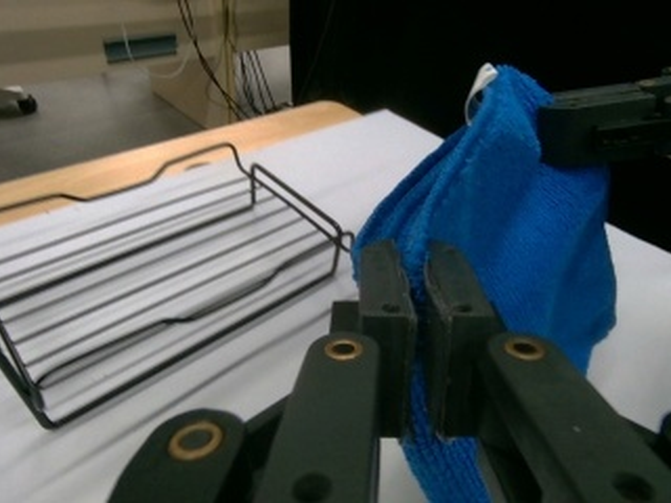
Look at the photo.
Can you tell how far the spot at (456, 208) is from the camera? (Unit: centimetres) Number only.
13.2

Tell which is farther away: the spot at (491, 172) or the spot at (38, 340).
spot at (38, 340)

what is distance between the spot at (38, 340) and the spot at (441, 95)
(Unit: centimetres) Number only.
118.5

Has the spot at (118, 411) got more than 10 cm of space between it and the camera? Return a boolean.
true

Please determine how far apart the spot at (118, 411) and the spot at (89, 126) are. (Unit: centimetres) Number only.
177.3

